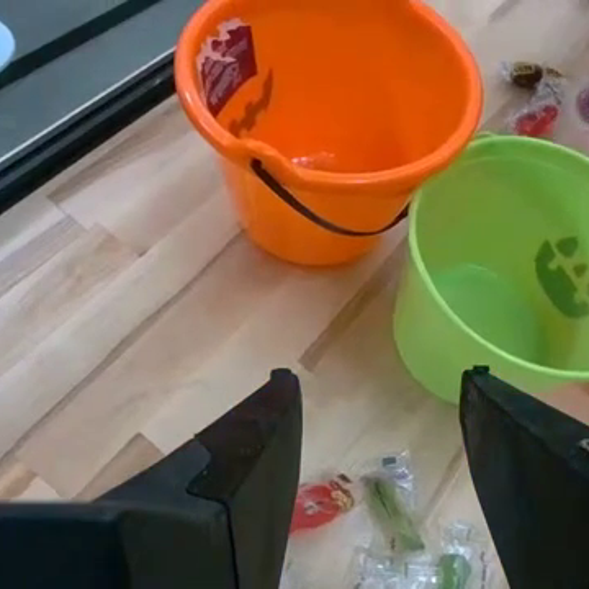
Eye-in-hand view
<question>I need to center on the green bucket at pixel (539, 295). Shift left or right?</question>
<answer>Right.</answer>
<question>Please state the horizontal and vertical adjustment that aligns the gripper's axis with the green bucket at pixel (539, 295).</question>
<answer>13.4 cm right; 7.0 cm down.</answer>
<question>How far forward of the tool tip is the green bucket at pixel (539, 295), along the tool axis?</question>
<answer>25.9 cm.</answer>
